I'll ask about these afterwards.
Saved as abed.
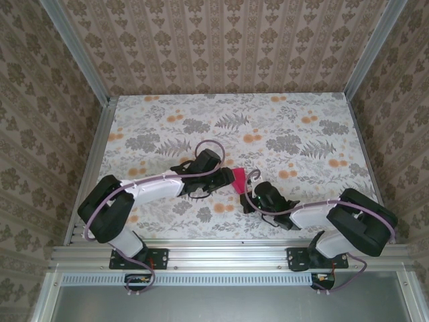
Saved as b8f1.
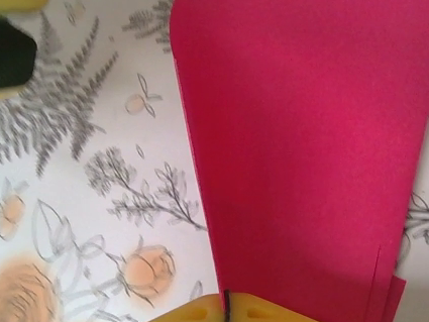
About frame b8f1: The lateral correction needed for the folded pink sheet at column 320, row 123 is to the right.
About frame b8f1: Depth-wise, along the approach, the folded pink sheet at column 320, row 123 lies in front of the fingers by 4.3 centimetres.
